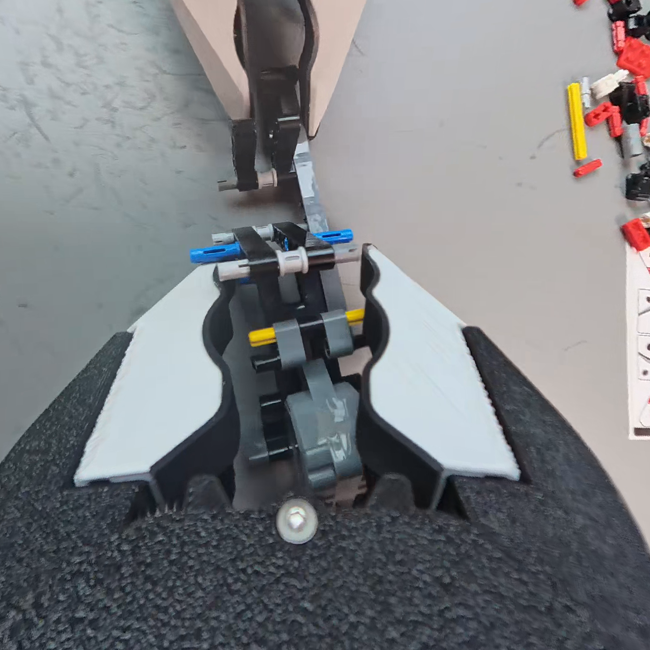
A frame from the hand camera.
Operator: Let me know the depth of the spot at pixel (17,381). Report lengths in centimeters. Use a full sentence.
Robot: The camera is separated from the spot at pixel (17,381) by 13.4 centimeters.
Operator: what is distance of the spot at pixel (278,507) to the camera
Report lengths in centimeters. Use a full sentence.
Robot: The spot at pixel (278,507) sits 5.9 centimeters from the camera.
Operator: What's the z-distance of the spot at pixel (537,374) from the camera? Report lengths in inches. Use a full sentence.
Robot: The distance from the camera to the spot at pixel (537,374) is 7.6 inches.
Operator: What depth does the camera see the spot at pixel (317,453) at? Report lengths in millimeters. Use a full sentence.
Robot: The spot at pixel (317,453) lies at roughly 107 millimeters from the camera.
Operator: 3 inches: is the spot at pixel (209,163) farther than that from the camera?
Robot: yes
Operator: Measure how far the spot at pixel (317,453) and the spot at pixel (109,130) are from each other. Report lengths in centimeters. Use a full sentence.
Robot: Measured in 3D, the distance from the spot at pixel (317,453) to the spot at pixel (109,130) is 14.6 centimeters.
